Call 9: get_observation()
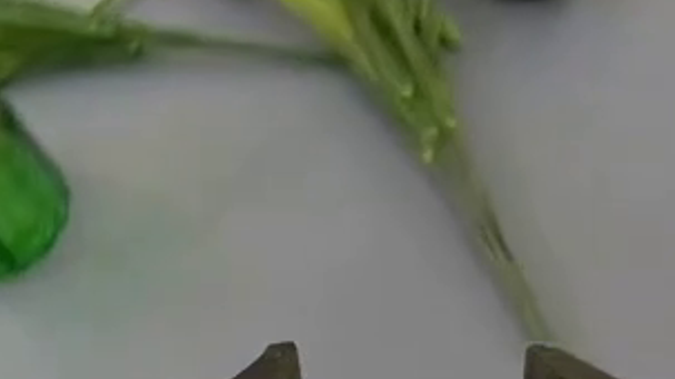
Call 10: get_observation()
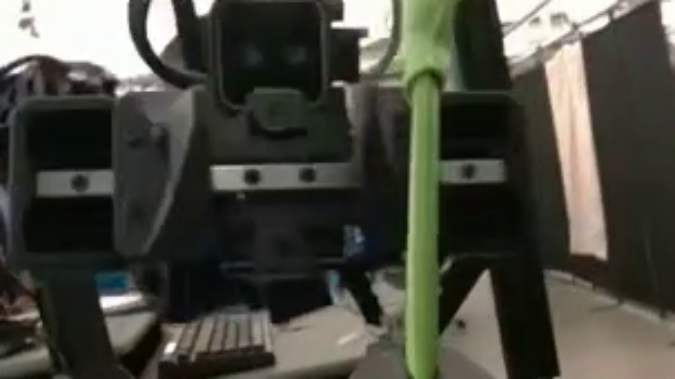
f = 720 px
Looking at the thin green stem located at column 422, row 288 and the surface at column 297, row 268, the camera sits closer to the thin green stem located at column 422, row 288.
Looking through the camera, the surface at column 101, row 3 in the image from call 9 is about 35.2 cm away.
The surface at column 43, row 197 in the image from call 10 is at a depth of 25.2 cm.
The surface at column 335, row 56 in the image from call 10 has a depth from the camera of 30.7 cm.
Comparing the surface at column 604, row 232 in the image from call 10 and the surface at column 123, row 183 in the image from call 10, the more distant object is the surface at column 604, row 232 in the image from call 10.
